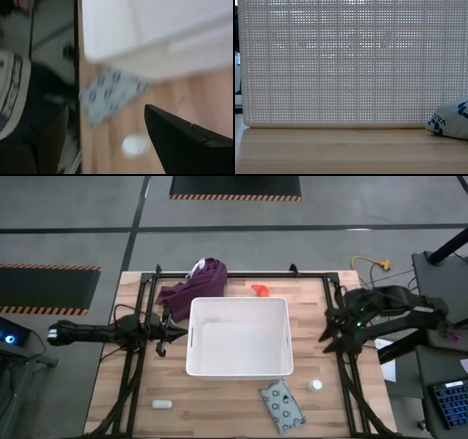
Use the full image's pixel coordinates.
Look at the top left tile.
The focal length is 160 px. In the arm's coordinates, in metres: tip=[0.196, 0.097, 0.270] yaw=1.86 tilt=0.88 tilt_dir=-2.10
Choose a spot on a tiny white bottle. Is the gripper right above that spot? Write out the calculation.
Tiny white bottle: pixel (135, 144)
Going straight down, the gripper lands at: (187, 121)
Gap right in the picture ≈ -0.114 m
Gap up in the picture ≈ -0.052 m
Picture right, in the arm's axes = (cos(yaw), sin(yaw)) = (cos(1.86), sin(1.86)) = (-0.285, 0.958)
Picture up, in the arm's axes = (-sin(yaw), cos(yaw)) = (-0.958, -0.285)
Move = gap right * picture right + gap up * picture up = -0.114 * (-0.285, 0.958) + (-0.052) * (-0.958, -0.285) = (0.082, -0.094) m
New position = tip + move = (0.196, 0.097) + (0.082, -0.094) = (0.278, 0.003) m
Distance to move = sqrt(0.082^2 + (-0.094)^2) = 0.125 m
Lined up (within 0.02 m)? 0.125 >= 0.02, so no
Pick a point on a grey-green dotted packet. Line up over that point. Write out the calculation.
Grey-green dotted packet: pixel (110, 94)
Going straight down, the gripper lands at: (187, 121)
Gap right in the picture ≈ -0.177 m
Gap up in the picture ≈ 0.076 m
Picture right, in the arm's axes = (cos(yaw), sin(yaw)) = (cos(1.86), sin(1.86)) = (-0.285, 0.958)
Picture up, in the arm's axes = (-sin(yaw), cos(yaw)) = (-0.958, -0.285)
Move = gap right * picture right + gap up * picture up = -0.177 * (-0.285, 0.958) + 0.076 * (-0.958, -0.285) = (-0.022, -0.191) m
New position = tip + move = (0.196, 0.097) + (-0.022, -0.191) = (0.174, -0.094) m
Distance to move = sqrt((-0.022)^2 + (-0.191)^2) = 0.192 m
Lined up before moving (within 0.02 m)? 0.192 >= 0.02, so no
